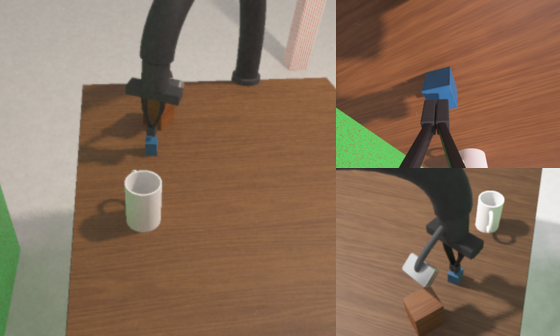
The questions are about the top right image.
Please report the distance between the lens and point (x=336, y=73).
15.3 cm
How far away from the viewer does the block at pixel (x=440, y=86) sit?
11.8 cm
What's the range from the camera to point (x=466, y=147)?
26.3 cm
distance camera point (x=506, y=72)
14.8 cm
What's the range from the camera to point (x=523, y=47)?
12.9 cm
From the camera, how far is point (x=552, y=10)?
10.9 cm
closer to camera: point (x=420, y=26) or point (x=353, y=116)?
point (x=420, y=26)
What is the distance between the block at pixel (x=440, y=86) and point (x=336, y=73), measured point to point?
13.8 cm
